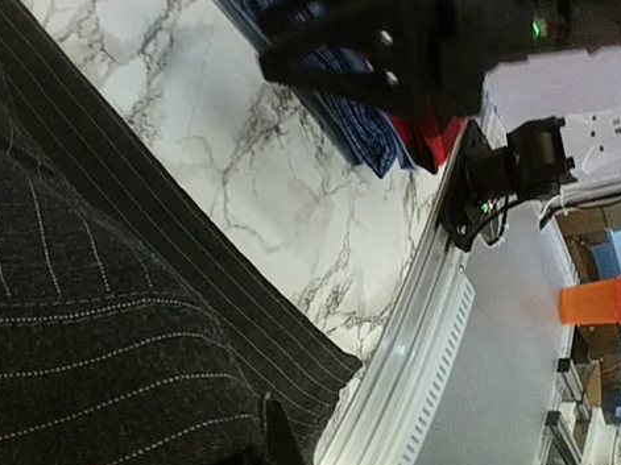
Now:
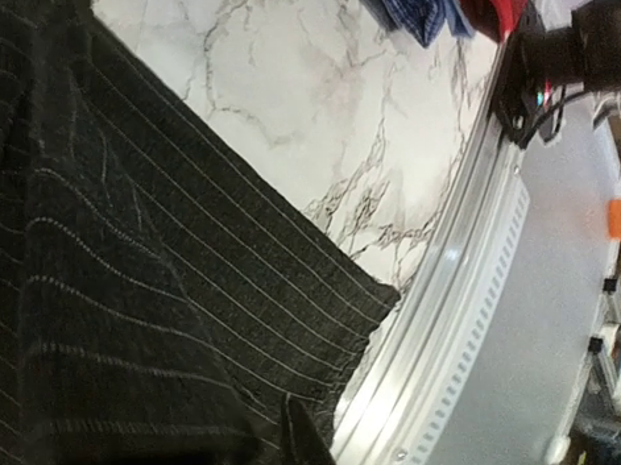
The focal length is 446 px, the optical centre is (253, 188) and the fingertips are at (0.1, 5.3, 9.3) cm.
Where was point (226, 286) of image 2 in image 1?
[238, 348]
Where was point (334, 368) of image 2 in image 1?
[313, 414]
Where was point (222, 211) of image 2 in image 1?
[235, 296]
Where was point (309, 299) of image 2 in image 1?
[294, 361]
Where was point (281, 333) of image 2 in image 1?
[274, 385]
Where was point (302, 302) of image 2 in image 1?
[289, 362]
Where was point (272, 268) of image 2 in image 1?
[268, 337]
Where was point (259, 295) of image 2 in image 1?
[260, 356]
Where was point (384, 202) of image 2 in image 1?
[349, 295]
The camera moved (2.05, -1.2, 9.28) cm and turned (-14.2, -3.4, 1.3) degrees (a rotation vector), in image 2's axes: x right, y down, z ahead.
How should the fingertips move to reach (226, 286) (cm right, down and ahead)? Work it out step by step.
In image 1: (238, 348)
Lens distortion: too large to triangulate
Depth by eye ~ 20.3 cm
Right of the camera ~ -1.3 cm
Down from the camera ~ 4.6 cm
Offset = (right, down, depth) - fingertips = (-1.3, 4.6, 20.3) - (0.1, 5.3, 9.3) = (-1.4, -0.7, 11.0) cm
Would closing now pinch that exact spot? no
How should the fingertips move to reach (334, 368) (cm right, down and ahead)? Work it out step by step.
In image 1: (313, 414)
Lens distortion: too large to triangulate
Depth by eye ~ 23.7 cm
Right of the camera ~ 4.6 cm
Down from the camera ~ 10.3 cm
Offset = (right, down, depth) - fingertips = (4.6, 10.3, 23.7) - (0.1, 5.3, 9.3) = (4.5, 5.0, 14.4) cm
Would closing now pinch that exact spot? no
